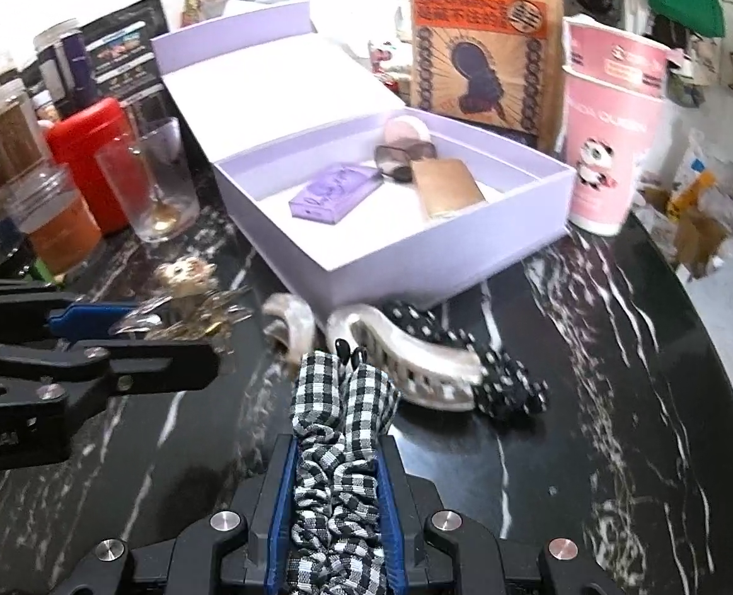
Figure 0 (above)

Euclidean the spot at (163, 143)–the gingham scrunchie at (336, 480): 31.9 cm
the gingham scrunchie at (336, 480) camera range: 9.5 cm
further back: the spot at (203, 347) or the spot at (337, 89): The spot at (337, 89)
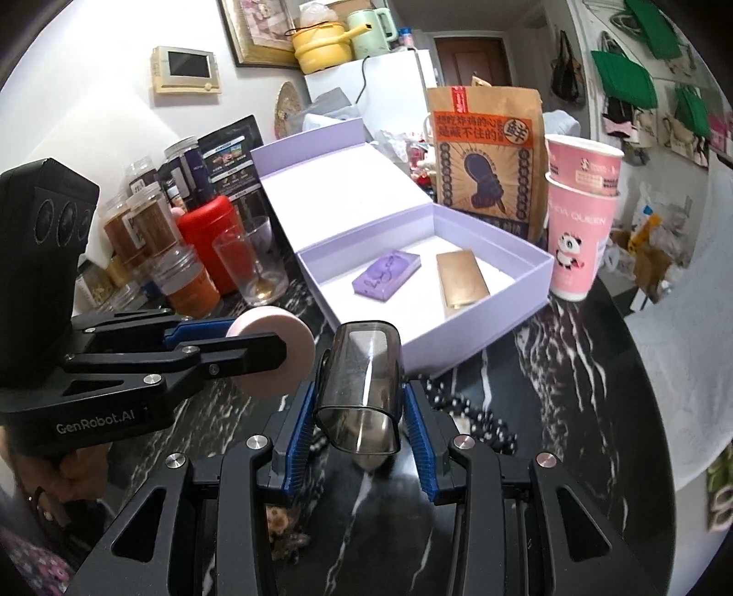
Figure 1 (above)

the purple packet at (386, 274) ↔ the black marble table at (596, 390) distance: 26.4 cm
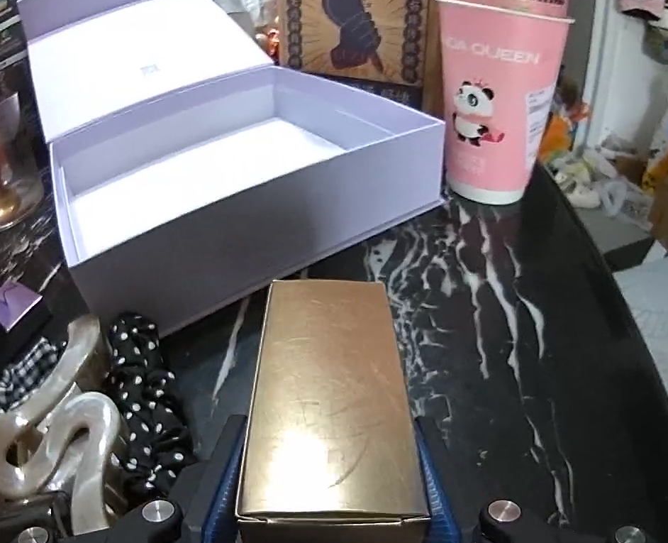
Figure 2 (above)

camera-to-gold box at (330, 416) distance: 10.7 cm
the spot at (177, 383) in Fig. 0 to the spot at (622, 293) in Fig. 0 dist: 27.9 cm
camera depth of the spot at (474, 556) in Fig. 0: 6.2 cm
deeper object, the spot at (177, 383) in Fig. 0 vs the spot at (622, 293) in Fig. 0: The spot at (622, 293) in Fig. 0
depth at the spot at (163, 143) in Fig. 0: 29.0 cm
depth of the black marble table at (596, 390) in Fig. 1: 17.5 cm
